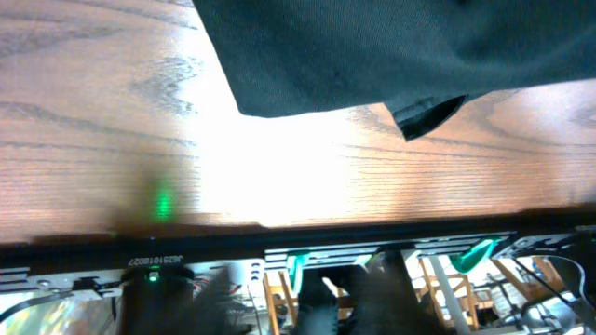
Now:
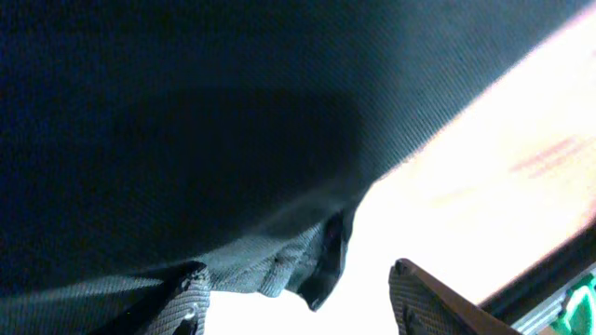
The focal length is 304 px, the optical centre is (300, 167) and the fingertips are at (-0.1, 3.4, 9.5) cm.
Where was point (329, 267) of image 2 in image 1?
[427, 124]
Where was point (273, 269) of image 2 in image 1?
[414, 105]
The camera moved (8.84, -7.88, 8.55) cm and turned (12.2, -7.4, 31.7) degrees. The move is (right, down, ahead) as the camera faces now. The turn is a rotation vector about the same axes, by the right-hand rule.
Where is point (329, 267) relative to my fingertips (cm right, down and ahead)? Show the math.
In image 1: (427, 124)
Lens distortion: small
Corrected for the turn = (427, 124) rotated by (-12.2, 7.4, -31.7) degrees = (443, 113)
Parallax in y = 113 - 267 = -154 px
Pixels from centre = 113 - 167 = -54 px
Depth = (focal length × move down - pixels from centre × move ahead) / parallax = (304 × (-7.88) - (-54) × 8.55) / (-154) = (-2395.52 - (-461.7)) / (-154) = -1933.82 / (-154) = 12.6 cm
Right of the camera = (x - centre x) × depth / focal length = (329 - 300) × 12.6 / 304 = 1.2 cm
Down from the camera = (y - centre y) × depth / focal length = (267 - 167) × 12.6 / 304 = 4.1 cm
From the fingertips = (right, down, depth) - fingertips = (1.2, 4.1, 12.6) - (-0.1, 3.4, 9.5) = (1.3, 0.7, 3.1) cm
Would the fingertips close on that exact spot? no
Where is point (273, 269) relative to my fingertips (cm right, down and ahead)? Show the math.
In image 1: (414, 105)
Lens distortion: small
Corrected for the turn = (414, 105) rotated by (-12.2, 7.4, -31.7) degrees = (420, 105)
Parallax in y = 105 - 269 = -164 px
Pixels from centre = 105 - 167 = -62 px
Depth = (focal length × move down - pixels from centre × move ahead) / parallax = (304 × (-7.88) - (-62) × 8.55) / (-164) = (-2395.52 - (-530.1)) / (-164) = -1865.42 / (-164) = 11.4 cm
Right of the camera = (x - centre x) × depth / focal length = (273 - 300) × 11.4 / 304 = -1.0 cm
Down from the camera = (y - centre y) × depth / focal length = (269 - 167) × 11.4 / 304 = 3.8 cm
From the fingertips = (right, down, depth) - fingertips = (-1.0, 3.8, 11.4) - (-0.1, 3.4, 9.5) = (-0.9, 0.4, 1.9) cm
Would the fingertips close on that exact spot? maybe
